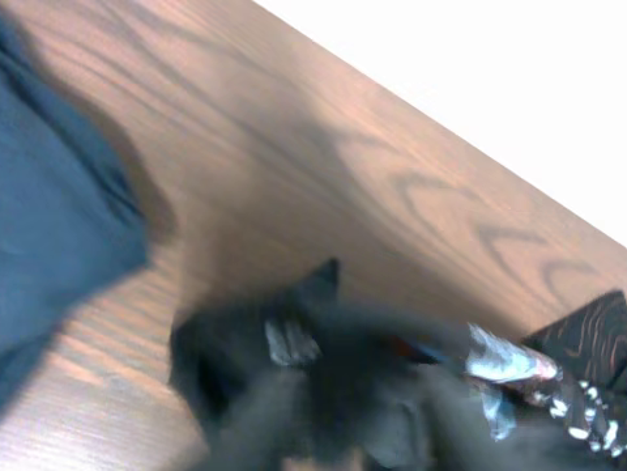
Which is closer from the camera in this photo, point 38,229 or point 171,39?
point 38,229

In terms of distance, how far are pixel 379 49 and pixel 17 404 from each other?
392mm

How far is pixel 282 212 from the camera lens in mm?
360

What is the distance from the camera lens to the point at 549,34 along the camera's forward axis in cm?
32.9

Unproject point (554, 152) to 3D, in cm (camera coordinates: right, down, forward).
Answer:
(25.9, -9.0, 43.1)

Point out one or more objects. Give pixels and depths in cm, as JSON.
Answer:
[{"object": "black cloth", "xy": [591, 380], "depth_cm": 42.7}]

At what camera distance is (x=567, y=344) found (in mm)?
433

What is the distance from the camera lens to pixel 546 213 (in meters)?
0.48

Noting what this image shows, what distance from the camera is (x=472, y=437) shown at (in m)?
0.06

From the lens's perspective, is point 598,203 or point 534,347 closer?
point 534,347

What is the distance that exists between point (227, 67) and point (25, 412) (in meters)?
0.29

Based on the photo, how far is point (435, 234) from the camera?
41.0 cm

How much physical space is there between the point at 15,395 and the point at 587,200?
56.0 cm

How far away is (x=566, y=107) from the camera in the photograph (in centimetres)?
38.1

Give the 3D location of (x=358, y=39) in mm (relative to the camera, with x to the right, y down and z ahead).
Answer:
(44, -188, 405)

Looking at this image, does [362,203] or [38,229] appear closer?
[38,229]

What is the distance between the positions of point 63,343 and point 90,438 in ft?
0.20

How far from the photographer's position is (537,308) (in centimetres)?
43.4
